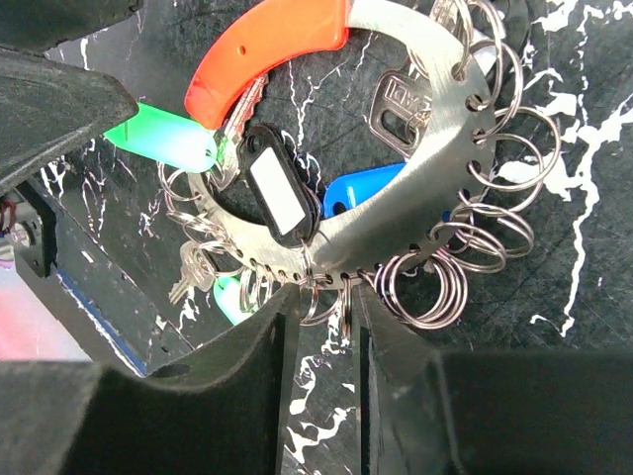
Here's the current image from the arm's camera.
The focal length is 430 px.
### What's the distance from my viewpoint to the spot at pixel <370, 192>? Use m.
Looks like 0.134 m.

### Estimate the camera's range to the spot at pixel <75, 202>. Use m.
Estimated at 0.275 m.

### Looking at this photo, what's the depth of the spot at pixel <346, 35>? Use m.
0.118 m from the camera.

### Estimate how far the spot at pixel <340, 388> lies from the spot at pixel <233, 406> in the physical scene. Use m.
I'd say 0.121 m.

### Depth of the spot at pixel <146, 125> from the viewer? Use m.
0.168 m, roughly.

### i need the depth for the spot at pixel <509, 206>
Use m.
I'd estimate 0.114 m.

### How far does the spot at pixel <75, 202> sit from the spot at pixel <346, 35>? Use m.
Roughly 0.225 m.

